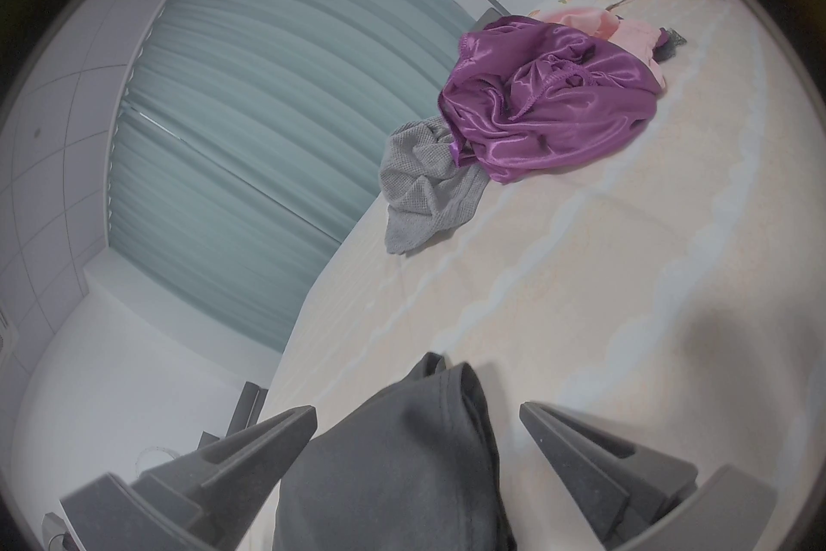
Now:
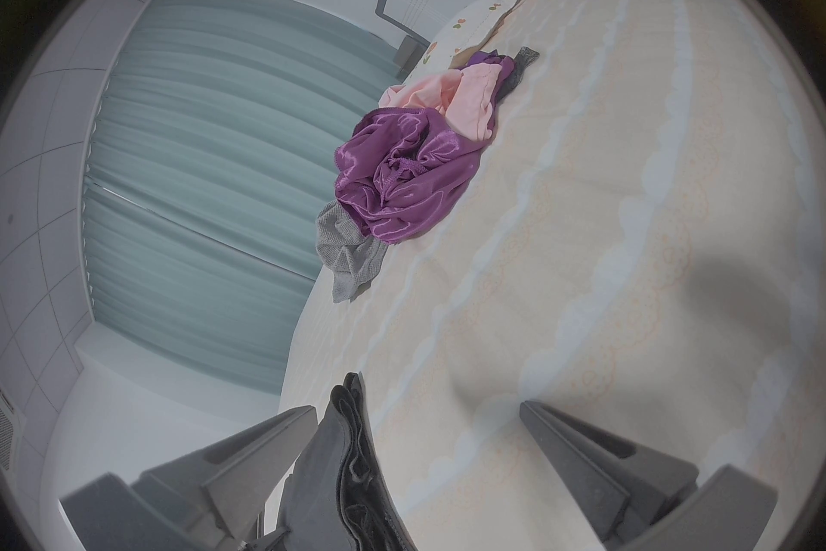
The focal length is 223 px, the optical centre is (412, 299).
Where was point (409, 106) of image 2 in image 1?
[562, 24]
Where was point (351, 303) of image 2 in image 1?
[409, 258]
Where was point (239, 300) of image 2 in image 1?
[260, 249]
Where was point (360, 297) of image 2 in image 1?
[430, 249]
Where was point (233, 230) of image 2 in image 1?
[268, 175]
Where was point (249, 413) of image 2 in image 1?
[247, 365]
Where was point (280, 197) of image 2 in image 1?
[324, 148]
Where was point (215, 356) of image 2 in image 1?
[224, 301]
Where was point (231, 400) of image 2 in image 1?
[232, 349]
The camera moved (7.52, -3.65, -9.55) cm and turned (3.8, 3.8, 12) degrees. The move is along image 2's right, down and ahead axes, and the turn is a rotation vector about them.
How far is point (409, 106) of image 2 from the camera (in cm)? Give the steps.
In image 1: (562, 24)
Lens distortion: too large to triangulate
Estimated depth ≈ 20.8 cm
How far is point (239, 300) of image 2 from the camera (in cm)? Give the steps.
In image 1: (260, 249)
Lens distortion: too large to triangulate
Estimated depth ≈ 155.1 cm
